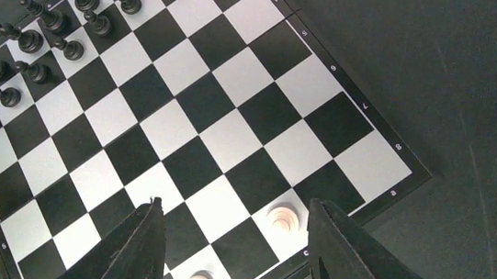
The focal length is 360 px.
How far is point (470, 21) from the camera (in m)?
0.244
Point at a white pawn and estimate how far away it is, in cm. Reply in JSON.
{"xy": [283, 219], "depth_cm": 21.9}
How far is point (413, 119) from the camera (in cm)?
23.6
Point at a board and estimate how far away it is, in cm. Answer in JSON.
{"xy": [212, 106], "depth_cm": 24.9}
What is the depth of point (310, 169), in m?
0.227
